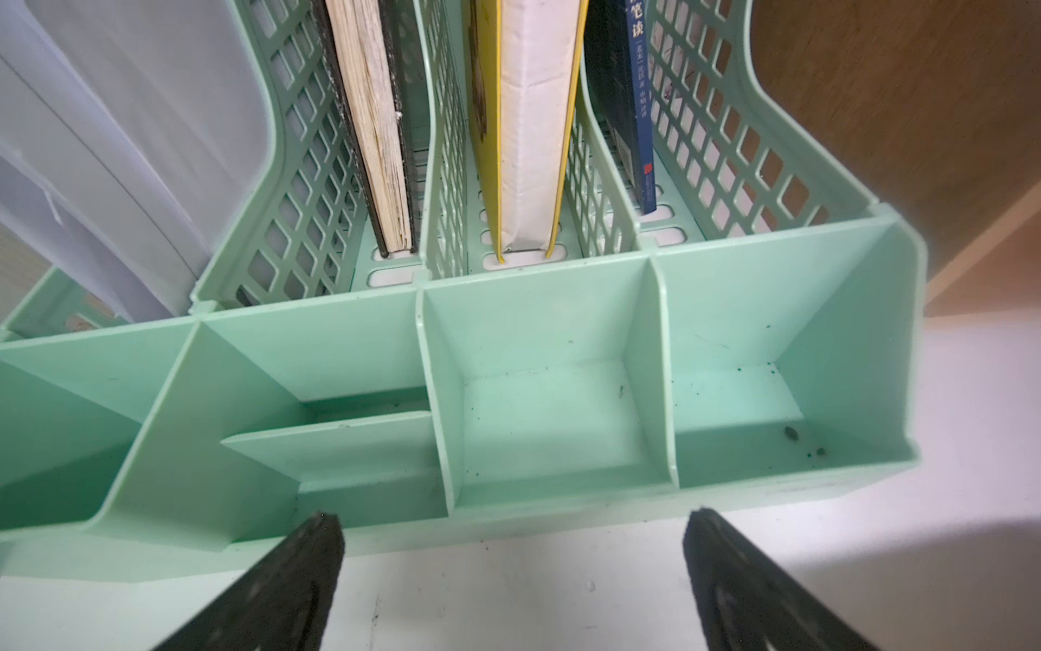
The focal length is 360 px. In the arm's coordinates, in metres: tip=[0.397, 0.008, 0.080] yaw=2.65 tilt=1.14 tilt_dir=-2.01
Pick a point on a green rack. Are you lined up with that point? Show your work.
Green rack: pixel (732, 314)
Going straight down, the gripper lands at: (533, 565)
Error right in the picture ≈ 0.091 m
Error up in the picture ≈ 0.078 m
Picture right, in the arm's axes = (cos(yaw), sin(yaw)) = (cos(2.65), sin(2.65)) = (-0.882, 0.472)
Picture up, in the arm's axes = (-sin(yaw), cos(yaw)) = (-0.472, -0.882)
Move = error right · picture right + error up · picture up = 0.091 · (-0.882, 0.472) + 0.078 · (-0.472, -0.882) = (-0.117, -0.026) m
Goal = tip + move = (0.397, 0.008) + (-0.117, -0.026) = (0.280, -0.018) m
Length of the move = √((-0.117)² + (-0.026)²) = 0.120 m
Lined up (within 0.02 m)? 0.120 ≥ 0.02, so no
